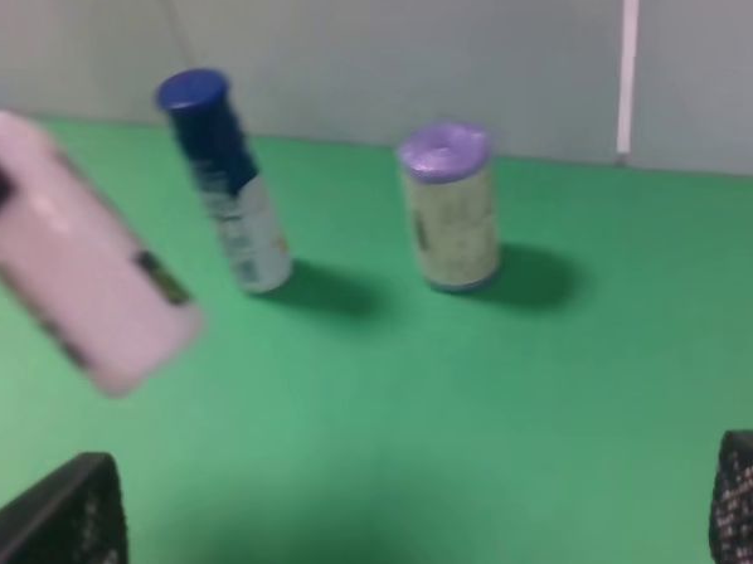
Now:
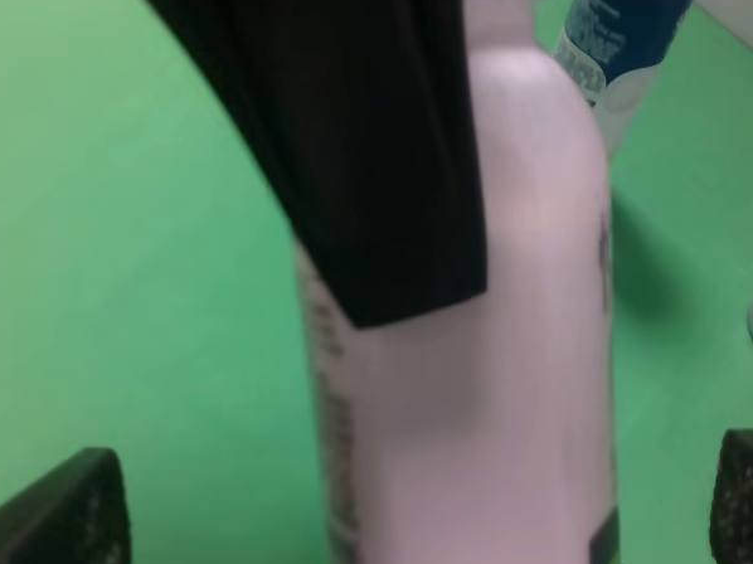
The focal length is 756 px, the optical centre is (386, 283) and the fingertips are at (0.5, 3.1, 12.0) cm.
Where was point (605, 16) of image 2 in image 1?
[205, 168]
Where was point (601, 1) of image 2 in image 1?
[197, 162]
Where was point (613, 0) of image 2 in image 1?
[202, 157]
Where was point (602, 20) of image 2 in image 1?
[205, 170]
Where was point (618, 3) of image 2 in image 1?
[205, 156]
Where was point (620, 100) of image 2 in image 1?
[254, 204]
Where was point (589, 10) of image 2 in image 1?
[198, 169]
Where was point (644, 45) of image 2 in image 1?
[238, 169]
